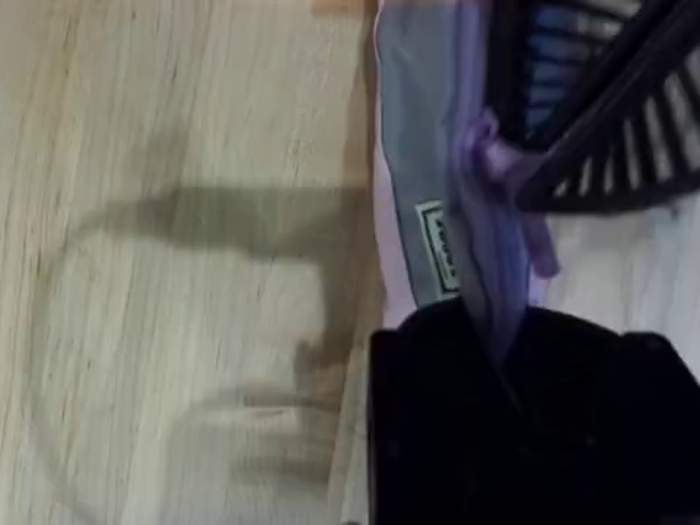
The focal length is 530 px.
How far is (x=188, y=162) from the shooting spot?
0.809 ft

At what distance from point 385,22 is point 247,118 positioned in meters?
0.08

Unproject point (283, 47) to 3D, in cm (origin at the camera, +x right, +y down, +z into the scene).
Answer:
(-3.1, -10.0, 25.0)

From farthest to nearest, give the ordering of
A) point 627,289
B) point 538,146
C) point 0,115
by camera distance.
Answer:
point 627,289 > point 0,115 > point 538,146

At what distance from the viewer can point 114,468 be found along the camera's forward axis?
0.24m

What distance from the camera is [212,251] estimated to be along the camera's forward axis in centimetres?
24.8

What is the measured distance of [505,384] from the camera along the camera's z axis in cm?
14.4

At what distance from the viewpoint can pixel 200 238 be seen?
24.7 centimetres

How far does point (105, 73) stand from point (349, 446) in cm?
20.6

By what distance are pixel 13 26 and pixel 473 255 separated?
0.23 metres

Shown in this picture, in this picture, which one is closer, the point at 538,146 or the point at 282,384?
the point at 538,146

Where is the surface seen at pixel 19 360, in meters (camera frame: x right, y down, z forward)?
(-0.149, 0.044, 0.241)

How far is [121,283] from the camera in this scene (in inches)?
9.62

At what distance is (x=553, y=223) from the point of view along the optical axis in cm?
26.2

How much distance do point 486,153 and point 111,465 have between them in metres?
0.21

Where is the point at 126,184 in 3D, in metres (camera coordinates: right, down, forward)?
(-0.102, -0.036, 0.244)

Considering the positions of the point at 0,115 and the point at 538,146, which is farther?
the point at 0,115

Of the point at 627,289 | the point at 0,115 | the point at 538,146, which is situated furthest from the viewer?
the point at 627,289

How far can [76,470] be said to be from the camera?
24.3 cm

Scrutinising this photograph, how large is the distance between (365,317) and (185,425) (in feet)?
0.32

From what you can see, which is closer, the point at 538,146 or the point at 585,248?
the point at 538,146

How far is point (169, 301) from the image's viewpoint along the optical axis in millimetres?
246

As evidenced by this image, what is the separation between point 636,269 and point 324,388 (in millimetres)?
166
